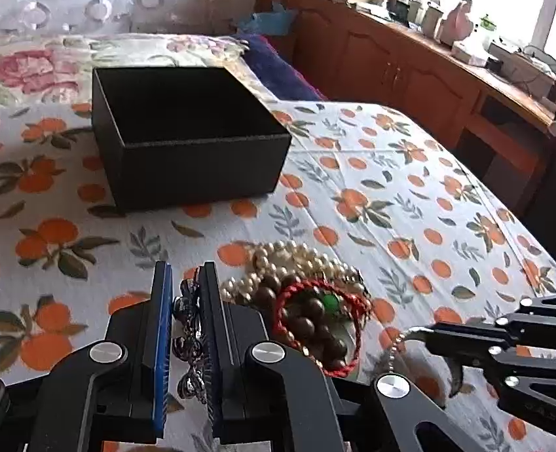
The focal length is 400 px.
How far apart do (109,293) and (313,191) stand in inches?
7.77

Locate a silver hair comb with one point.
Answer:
(190, 337)

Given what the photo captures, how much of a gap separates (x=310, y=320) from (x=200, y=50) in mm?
1305

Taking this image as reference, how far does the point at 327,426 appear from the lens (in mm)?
65

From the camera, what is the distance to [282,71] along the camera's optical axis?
4.340 feet

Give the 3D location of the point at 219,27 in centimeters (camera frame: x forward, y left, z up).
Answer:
(213.2, 30.9, 115.4)

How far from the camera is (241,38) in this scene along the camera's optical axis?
1.48m

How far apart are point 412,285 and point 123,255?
0.693ft

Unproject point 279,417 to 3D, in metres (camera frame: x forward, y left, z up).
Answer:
(0.071, -0.002, -0.036)

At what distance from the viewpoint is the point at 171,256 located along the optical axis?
9.92 inches

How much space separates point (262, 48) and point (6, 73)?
0.92 m

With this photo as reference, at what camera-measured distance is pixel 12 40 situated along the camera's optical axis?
1.02 meters

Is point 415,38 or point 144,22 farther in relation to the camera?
point 144,22

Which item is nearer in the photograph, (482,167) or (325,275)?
(325,275)

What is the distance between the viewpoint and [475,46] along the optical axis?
1.37 meters

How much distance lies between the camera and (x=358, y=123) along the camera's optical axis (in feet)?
1.60

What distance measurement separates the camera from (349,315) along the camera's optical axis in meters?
0.24

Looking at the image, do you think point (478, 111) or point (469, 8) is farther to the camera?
point (469, 8)
